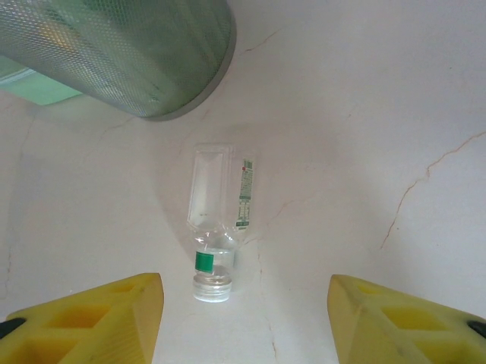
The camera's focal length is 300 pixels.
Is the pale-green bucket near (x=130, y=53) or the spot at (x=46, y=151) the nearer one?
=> The pale-green bucket near (x=130, y=53) is nearer the lens.
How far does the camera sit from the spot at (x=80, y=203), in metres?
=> About 0.461 m from the camera.
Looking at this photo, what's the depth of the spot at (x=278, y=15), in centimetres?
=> Depth: 37.8 cm.
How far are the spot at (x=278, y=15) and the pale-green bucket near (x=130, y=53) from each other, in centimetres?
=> I get 20.0 cm.
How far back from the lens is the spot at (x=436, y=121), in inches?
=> The depth is 10.9 in.
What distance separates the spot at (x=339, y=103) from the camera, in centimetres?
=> Approximately 32.1 cm.
